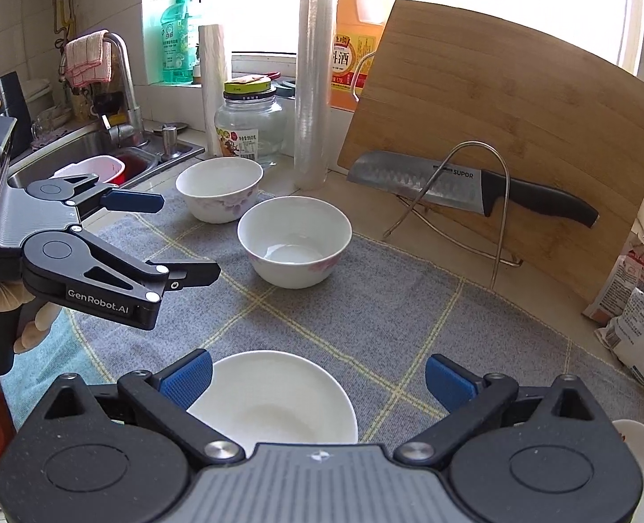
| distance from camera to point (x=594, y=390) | 23.0 cm |
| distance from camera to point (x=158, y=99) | 71.7 cm |
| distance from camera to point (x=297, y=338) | 28.0 cm |
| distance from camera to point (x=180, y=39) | 60.0 cm |
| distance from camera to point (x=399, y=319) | 30.1 cm |
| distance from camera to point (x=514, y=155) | 28.7 cm |
